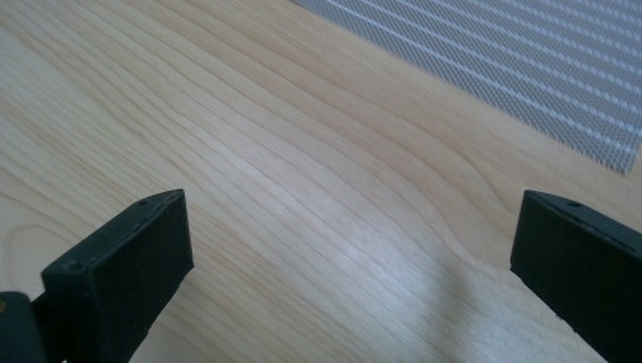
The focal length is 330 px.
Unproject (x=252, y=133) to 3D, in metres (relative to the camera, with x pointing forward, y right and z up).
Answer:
(0.144, -0.030, 0.021)

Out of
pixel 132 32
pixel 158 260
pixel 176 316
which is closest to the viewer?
pixel 158 260

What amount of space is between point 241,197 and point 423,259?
0.238 feet

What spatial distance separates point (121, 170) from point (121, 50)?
0.240 feet

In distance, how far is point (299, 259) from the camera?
0.119m

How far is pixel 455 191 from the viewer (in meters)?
0.132

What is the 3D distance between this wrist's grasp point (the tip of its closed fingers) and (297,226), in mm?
24

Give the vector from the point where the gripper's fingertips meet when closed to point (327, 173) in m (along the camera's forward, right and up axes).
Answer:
(0.023, -0.006, 0.010)

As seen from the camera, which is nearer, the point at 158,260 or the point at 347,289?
the point at 158,260

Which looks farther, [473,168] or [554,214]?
[473,168]

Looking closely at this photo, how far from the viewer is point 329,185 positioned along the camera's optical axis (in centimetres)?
13.3

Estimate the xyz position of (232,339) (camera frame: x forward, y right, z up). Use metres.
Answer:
(0.106, -0.029, -0.052)

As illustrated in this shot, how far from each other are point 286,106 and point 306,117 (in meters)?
0.011

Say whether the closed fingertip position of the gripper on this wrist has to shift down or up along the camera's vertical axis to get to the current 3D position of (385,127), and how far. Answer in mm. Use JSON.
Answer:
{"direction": "up", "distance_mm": 30}

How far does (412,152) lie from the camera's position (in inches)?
5.51

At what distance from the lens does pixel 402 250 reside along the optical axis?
12.1 cm

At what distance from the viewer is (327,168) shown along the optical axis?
13.6cm

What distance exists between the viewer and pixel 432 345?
10.6 centimetres

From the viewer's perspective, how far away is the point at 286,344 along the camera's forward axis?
0.349 ft

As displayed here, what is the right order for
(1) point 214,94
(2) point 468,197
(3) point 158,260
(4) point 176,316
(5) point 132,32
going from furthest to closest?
1. (5) point 132,32
2. (1) point 214,94
3. (2) point 468,197
4. (4) point 176,316
5. (3) point 158,260

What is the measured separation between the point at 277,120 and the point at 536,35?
14.4cm

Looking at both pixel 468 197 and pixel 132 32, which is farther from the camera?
pixel 132 32

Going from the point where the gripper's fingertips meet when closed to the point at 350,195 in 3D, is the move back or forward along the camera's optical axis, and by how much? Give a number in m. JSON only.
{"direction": "forward", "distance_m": 0.018}

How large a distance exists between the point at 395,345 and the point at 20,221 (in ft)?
0.477

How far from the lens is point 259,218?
0.126 metres

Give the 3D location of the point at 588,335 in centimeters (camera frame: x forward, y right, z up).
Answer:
(6.5, 5.4, -3.1)
